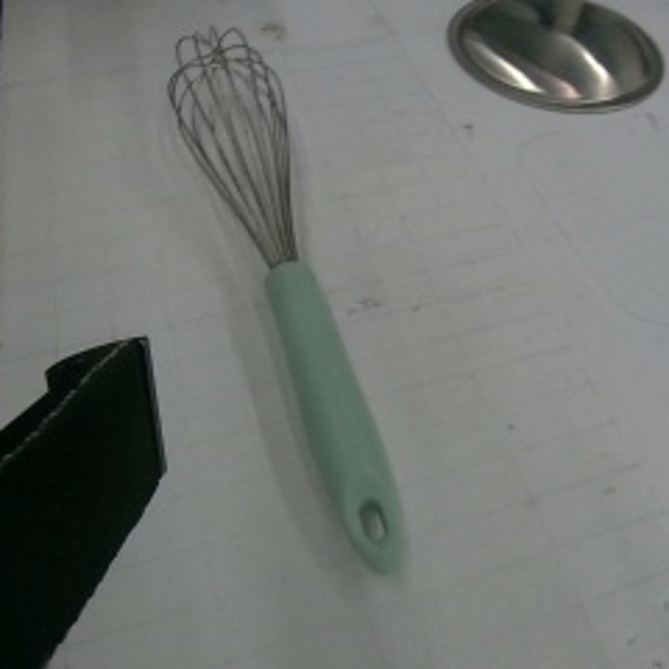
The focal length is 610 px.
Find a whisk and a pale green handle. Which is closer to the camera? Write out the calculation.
Whisk: pixel (227, 101), depth ≈ 35.8 cm
Pale green handle: pixel (335, 411), depth ≈ 22.2 cm
Comparison: 22.2 < 35.8
Answer: pale green handle
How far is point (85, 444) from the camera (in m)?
0.07
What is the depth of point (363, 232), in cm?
30.4
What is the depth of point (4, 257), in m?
0.28
